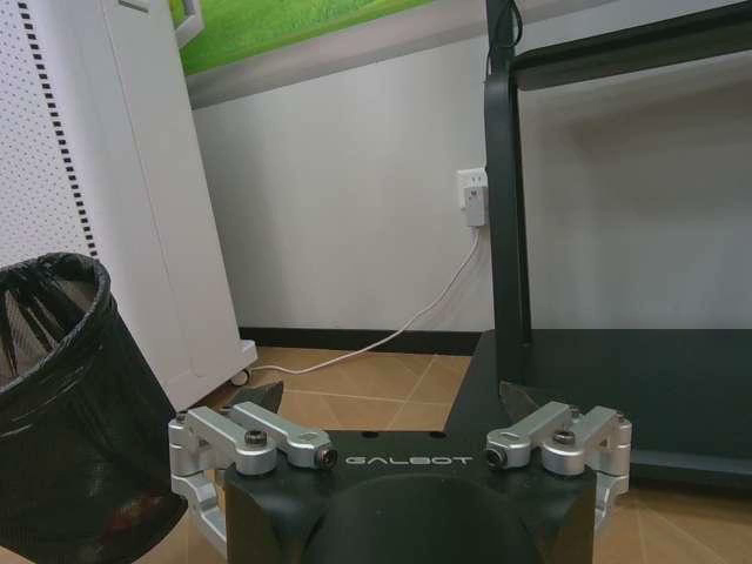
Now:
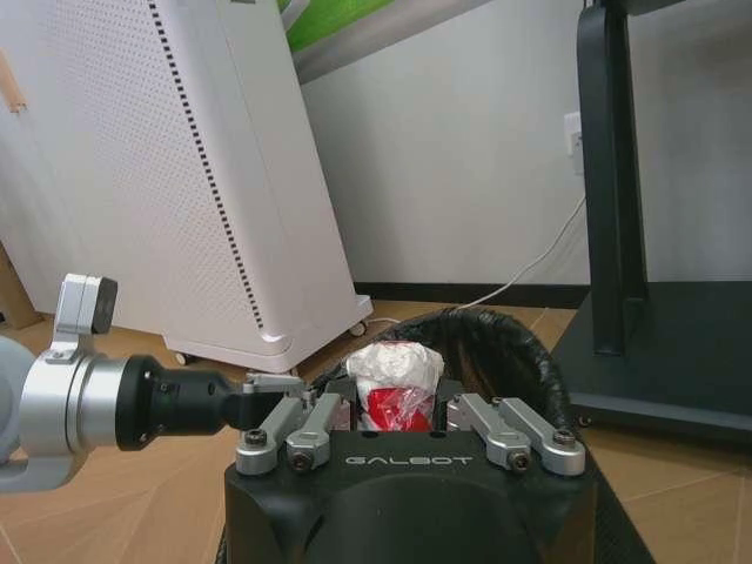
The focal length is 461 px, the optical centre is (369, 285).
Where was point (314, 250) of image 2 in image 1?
[198, 290]
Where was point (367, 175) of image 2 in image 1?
[255, 213]
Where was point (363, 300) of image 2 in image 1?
[248, 345]
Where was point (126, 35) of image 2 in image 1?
out of view
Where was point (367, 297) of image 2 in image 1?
[251, 343]
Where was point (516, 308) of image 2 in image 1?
[407, 355]
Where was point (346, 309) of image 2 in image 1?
[229, 354]
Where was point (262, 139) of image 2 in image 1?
[146, 160]
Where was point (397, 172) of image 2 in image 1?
[289, 212]
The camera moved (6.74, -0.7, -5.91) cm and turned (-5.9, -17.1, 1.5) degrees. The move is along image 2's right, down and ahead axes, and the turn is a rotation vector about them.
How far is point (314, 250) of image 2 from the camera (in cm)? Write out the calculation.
Same point in image 1: (198, 290)
Lens distortion: small
Corrected for the turn = (198, 290) rotated by (5.9, 17.1, -1.5) degrees = (342, 246)
Parallax in x = 342 - 314 = 28 px
Pixels from centre = 342 - 369 = -27 px
Depth = (focal length · move right - pixels from centre · move ahead) / parallax = (461 · 6.74 - (-27) · (-5.91)) / 28 = (3107.14 - 159.57) / 28 = 2947.57 / 28 = 105.3 cm
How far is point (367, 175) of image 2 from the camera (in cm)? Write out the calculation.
Same point in image 1: (255, 213)
Lens distortion: small
Corrected for the turn = (255, 213) rotated by (5.9, 17.1, -1.5) degrees = (392, 167)
Parallax in x = 392 - 367 = 25 px
Pixels from centre = 392 - 369 = 23 px
Depth = (focal length · move right - pixels from centre · move ahead) / parallax = (461 · 6.74 - 23 · (-5.91)) / 25 = (3107.14 - (-135.93)) / 25 = 3243.07 / 25 = 129.7 cm
